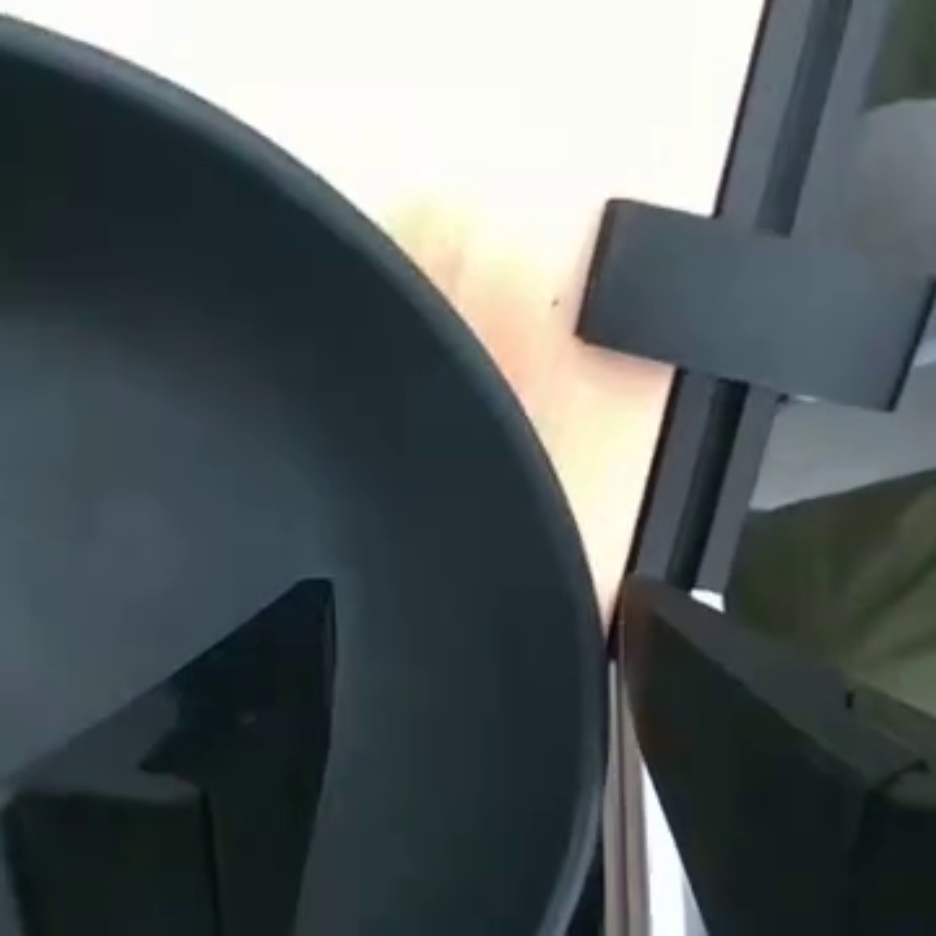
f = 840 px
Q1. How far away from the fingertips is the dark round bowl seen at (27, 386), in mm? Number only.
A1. 93

